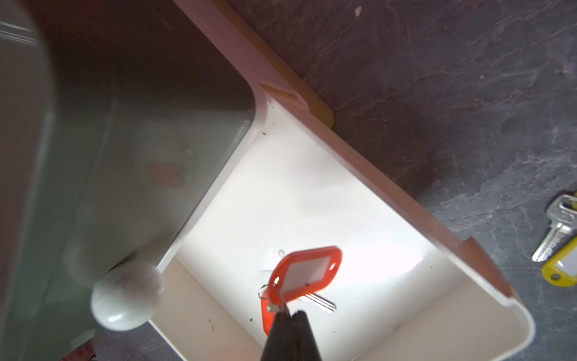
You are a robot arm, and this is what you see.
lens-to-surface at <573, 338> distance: 18.9 centimetres
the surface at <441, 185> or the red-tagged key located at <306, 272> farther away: the surface at <441, 185>
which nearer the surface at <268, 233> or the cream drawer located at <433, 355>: the cream drawer located at <433, 355>
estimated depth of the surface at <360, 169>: 11.5 centimetres
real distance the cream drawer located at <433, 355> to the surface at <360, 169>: 10.6 centimetres
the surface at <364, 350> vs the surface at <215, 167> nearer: the surface at <215, 167>
